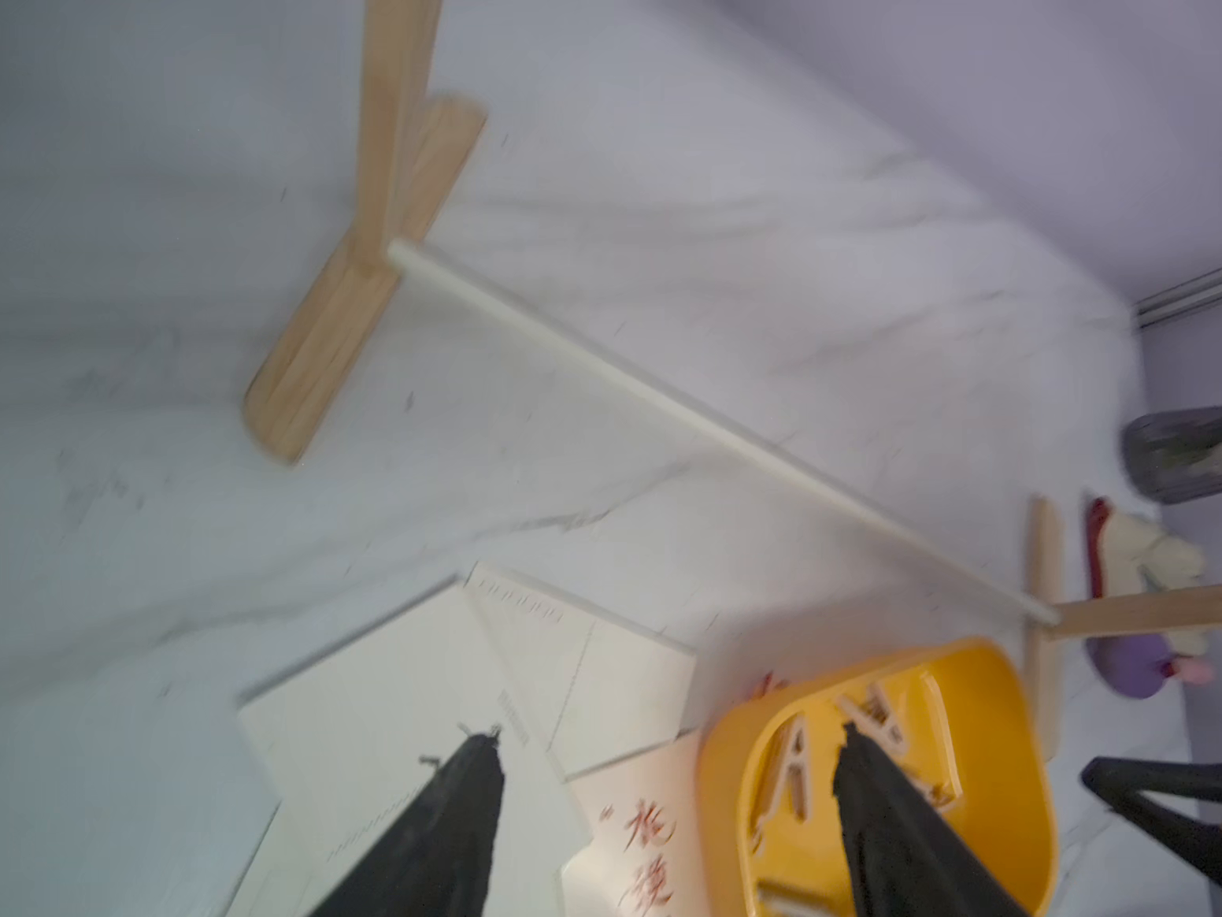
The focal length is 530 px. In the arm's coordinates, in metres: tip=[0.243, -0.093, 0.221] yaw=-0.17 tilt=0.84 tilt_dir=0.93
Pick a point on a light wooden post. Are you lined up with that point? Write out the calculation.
Light wooden post: at (277, 405)
Going straight down, the gripper lands at: (495, 668)
Gap right in the image ≈ -0.109 m
Gap up in the image ≈ 0.112 m
Image right, in the arm's axes = (cos(yaw), sin(yaw)) = (cos(-0.17), sin(-0.17)) = (0.986, -0.169)
Image up, in the arm's axes = (-sin(yaw), cos(yaw)) = (0.169, 0.986)
Move = gap right × image right + gap up × image up = -0.109 × (0.986, -0.169) + 0.112 × (0.169, 0.986) = (-0.089, 0.129) m
Goal = tip + move = (0.243, -0.093) + (-0.089, 0.129) = (0.154, 0.036) m
Distance to move = √((-0.089)² + 0.129²) = 0.157 m
Lined up (within 0.02 m)? 0.157 ≥ 0.02, so no
